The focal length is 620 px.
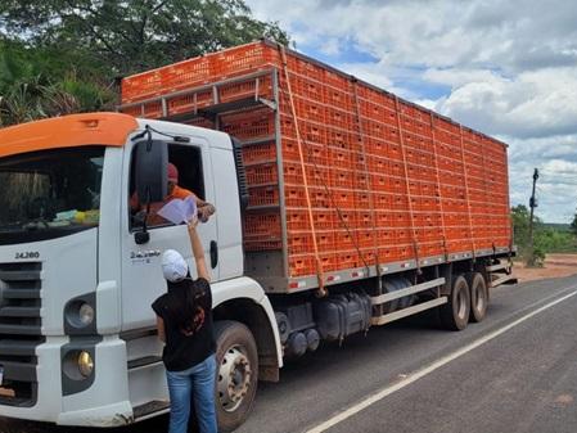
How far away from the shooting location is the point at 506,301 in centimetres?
1588

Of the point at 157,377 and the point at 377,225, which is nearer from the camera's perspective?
the point at 157,377

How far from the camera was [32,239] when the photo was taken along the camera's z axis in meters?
4.59

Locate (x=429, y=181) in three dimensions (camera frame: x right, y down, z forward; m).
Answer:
(2.24, -0.55, 9.66)

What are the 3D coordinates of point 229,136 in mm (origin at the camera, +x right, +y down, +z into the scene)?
(-561, -759, 5911)

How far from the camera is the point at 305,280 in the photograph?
636 cm

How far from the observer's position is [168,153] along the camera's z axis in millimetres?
5156

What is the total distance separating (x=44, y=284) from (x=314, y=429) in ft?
8.43

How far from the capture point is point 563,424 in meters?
5.51

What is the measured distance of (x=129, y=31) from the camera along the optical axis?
20762 mm

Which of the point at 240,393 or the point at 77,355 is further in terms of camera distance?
the point at 240,393

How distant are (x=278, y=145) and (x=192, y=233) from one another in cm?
166

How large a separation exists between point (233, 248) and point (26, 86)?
796cm

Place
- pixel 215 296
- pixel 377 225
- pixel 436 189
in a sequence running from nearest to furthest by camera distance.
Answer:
pixel 215 296, pixel 377 225, pixel 436 189

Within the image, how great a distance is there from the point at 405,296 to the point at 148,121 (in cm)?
511

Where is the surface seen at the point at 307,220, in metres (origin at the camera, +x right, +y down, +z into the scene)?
(0.20, 0.04, 6.48)

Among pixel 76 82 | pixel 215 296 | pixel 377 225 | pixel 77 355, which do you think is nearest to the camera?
pixel 77 355

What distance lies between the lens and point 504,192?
45.6 feet

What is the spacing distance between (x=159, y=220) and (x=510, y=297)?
14.3 meters

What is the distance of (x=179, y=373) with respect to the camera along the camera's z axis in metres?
4.48

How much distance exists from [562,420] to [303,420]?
7.90 feet

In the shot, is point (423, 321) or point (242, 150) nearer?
point (242, 150)

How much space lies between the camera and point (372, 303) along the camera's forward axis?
7851 millimetres
